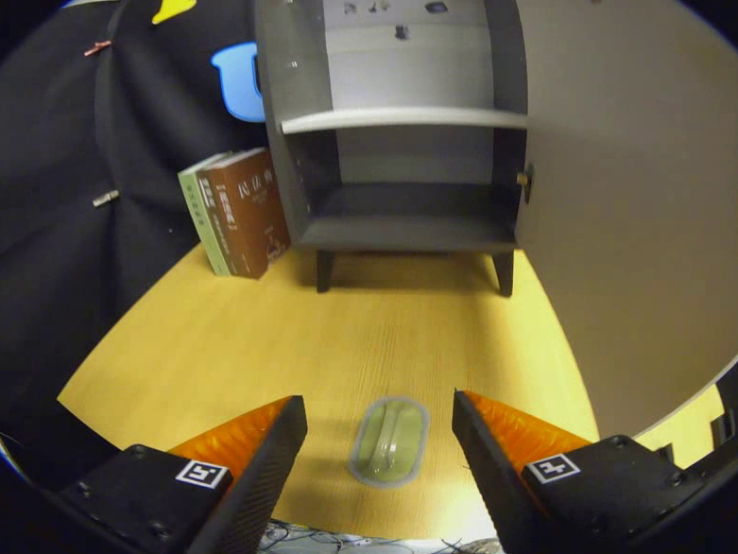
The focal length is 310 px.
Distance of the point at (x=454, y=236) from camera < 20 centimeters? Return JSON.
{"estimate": false}
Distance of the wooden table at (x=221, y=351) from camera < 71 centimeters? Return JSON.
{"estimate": true}
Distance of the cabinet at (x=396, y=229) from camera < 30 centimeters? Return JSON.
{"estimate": false}
